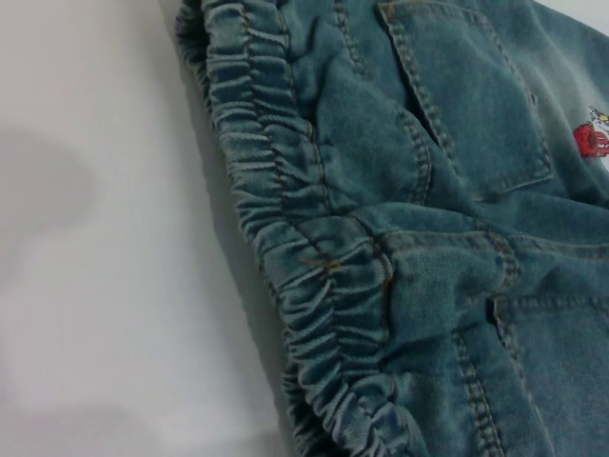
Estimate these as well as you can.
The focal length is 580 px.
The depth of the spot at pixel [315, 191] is 29.0 centimetres.
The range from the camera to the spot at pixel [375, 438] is 24.3 centimetres.
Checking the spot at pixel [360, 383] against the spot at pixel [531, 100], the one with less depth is the spot at pixel [360, 383].
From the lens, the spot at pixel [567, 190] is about 42.8 centimetres away.
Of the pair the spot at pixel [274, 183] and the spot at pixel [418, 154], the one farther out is the spot at pixel [418, 154].
